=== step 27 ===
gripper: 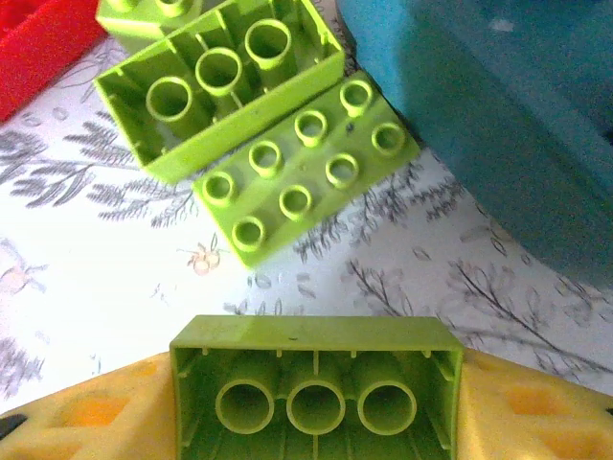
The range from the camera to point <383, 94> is 4.3 in.
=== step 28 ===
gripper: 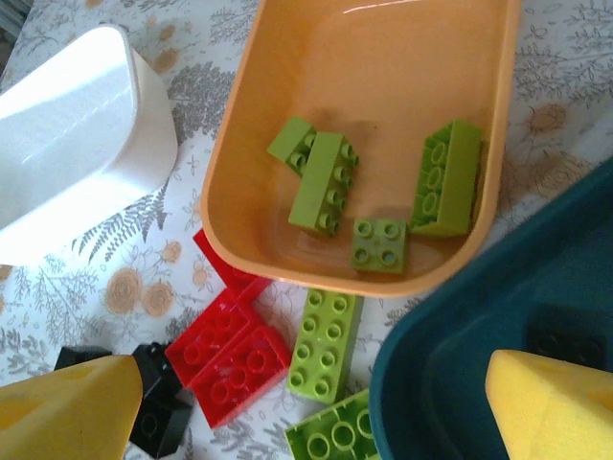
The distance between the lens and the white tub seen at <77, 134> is 15.8 in.
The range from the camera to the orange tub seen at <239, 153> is 9.8 in.
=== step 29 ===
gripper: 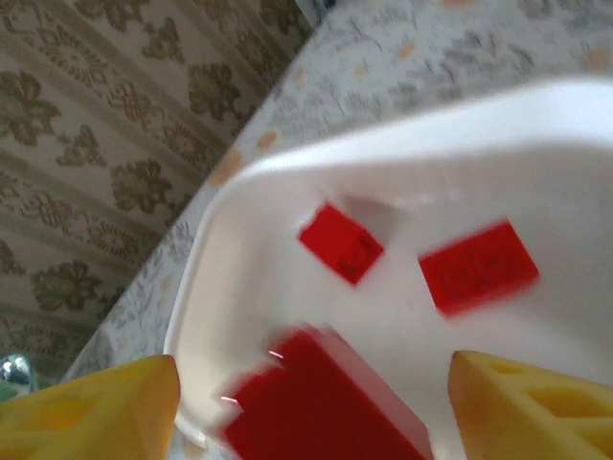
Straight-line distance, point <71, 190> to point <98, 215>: 1.5 in.
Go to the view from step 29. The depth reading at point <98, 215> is 16.2 in.
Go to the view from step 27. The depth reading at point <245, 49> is 4.5 in.
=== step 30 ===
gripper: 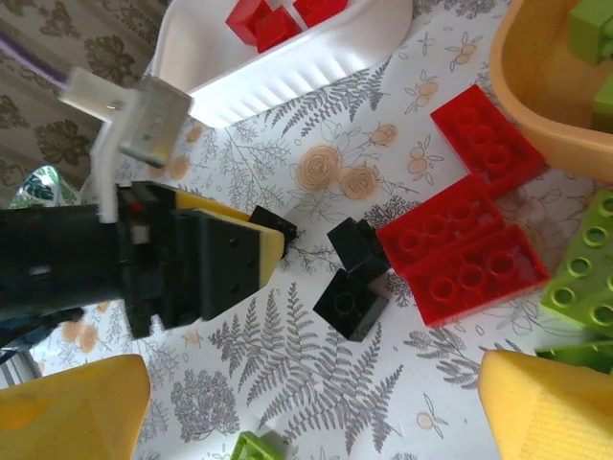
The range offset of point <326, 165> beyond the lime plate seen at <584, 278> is 4.9 in.
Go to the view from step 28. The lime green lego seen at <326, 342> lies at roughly 8.7 in from the camera.
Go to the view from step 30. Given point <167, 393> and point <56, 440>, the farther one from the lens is point <167, 393>.
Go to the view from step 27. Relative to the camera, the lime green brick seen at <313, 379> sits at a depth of 3.2 in.
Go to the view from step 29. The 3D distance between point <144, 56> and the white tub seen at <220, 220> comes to 9.6 in.
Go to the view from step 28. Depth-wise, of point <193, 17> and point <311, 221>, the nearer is point <311, 221>.
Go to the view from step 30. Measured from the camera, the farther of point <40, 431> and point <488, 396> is point <488, 396>.
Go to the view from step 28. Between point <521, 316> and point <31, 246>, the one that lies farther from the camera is point <31, 246>.
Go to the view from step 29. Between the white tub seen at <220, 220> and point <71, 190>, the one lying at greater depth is point <71, 190>.
